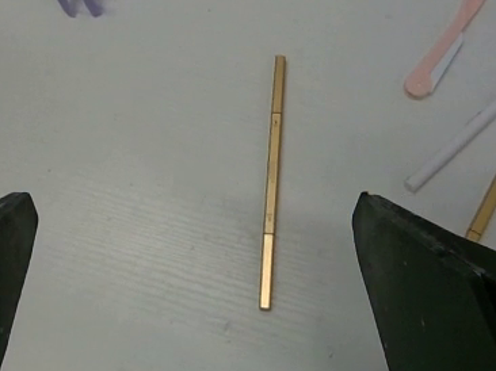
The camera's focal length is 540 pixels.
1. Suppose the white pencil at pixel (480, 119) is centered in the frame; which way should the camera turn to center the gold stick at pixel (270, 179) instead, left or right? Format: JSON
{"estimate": "left"}
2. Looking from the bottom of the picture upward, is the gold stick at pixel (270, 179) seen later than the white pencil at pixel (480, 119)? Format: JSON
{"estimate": "no"}
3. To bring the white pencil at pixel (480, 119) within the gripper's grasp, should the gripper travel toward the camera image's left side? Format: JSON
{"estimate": "no"}
